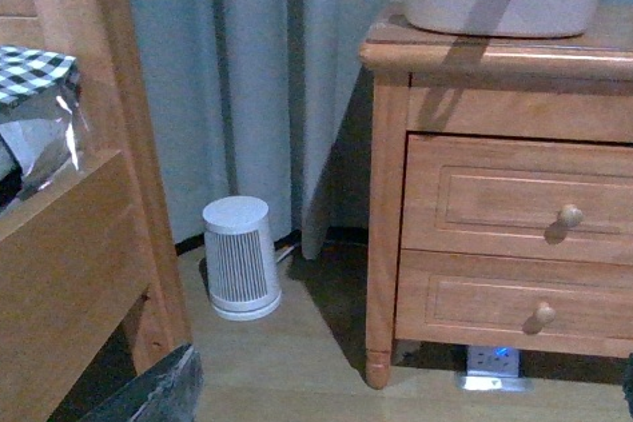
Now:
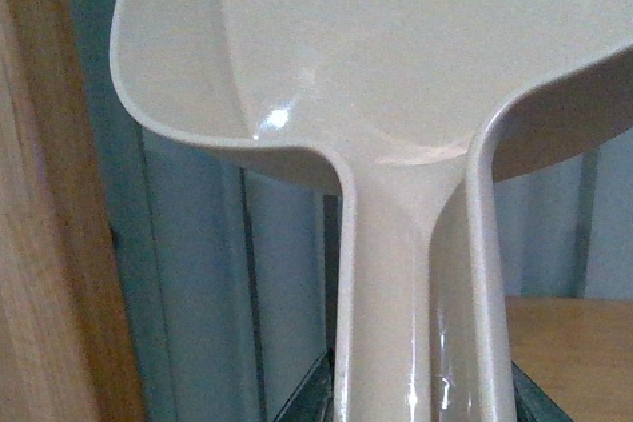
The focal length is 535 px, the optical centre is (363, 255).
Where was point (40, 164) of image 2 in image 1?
out of view
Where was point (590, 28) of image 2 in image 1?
out of view
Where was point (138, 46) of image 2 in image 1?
out of view
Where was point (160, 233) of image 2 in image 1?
hidden
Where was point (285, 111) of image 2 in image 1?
out of view
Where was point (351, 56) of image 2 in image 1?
out of view
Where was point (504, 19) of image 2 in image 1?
out of view
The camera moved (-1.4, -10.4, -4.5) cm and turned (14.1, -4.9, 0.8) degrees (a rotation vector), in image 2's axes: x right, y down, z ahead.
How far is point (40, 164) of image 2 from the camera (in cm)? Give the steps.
In image 1: out of view, so can't triangulate
Depth by eye ≈ 36.6 cm
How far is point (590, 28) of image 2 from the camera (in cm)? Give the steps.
In image 1: out of view, so can't triangulate
Depth by eye ≈ 16.9 cm
